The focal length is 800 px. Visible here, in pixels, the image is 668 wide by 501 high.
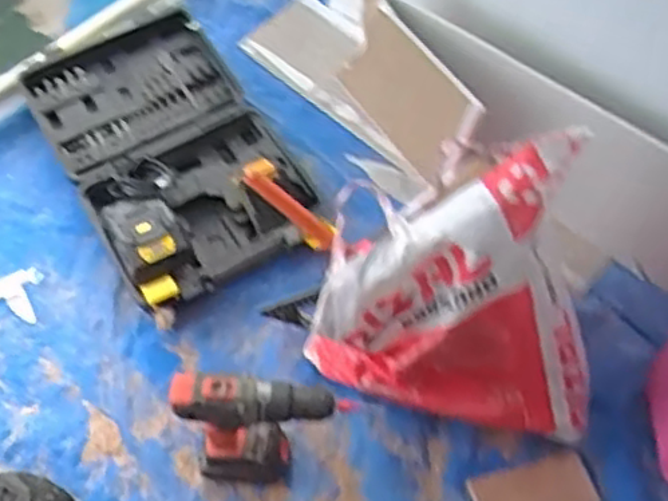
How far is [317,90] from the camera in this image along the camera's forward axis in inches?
57.78

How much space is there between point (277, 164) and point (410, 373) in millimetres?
441

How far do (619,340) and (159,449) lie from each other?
0.69 metres

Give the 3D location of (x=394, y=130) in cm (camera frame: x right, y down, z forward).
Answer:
(9.6, -20.2, 135.3)

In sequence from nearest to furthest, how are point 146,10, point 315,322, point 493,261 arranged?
point 493,261 < point 315,322 < point 146,10

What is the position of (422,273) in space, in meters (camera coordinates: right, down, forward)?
(0.101, 0.027, 0.965)

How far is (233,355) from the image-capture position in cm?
119.2

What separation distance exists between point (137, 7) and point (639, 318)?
3.407 ft

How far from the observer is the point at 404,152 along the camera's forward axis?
135.2 cm

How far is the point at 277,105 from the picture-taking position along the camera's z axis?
1459mm

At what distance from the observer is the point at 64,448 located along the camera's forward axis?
109.7 cm

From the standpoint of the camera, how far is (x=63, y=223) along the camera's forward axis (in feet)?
4.18

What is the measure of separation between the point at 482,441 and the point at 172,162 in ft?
2.14

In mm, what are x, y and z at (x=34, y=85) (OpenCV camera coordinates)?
(-530, -293, 1346)

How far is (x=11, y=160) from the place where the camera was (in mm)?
1323

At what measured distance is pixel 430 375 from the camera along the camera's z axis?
1.06 meters

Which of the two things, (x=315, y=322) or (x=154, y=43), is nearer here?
(x=315, y=322)

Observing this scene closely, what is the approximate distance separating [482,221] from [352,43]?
64.0 centimetres

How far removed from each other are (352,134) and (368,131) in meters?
0.04

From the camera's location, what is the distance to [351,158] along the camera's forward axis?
1.41 m

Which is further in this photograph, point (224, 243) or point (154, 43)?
point (154, 43)

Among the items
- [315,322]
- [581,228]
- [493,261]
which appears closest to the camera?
[493,261]

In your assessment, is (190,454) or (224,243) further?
(224,243)
